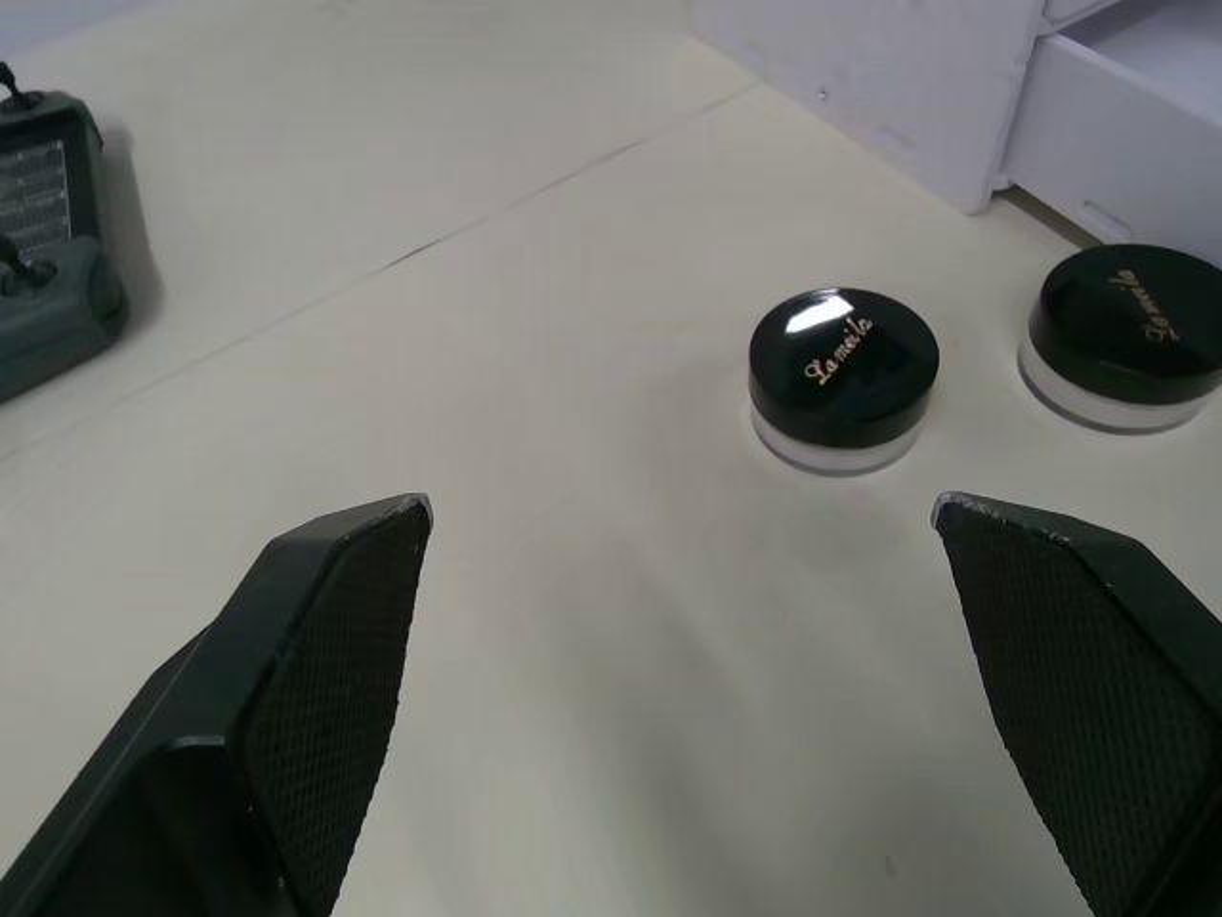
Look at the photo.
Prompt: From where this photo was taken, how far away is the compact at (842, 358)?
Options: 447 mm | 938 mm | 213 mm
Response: 213 mm

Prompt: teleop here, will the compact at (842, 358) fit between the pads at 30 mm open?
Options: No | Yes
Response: No

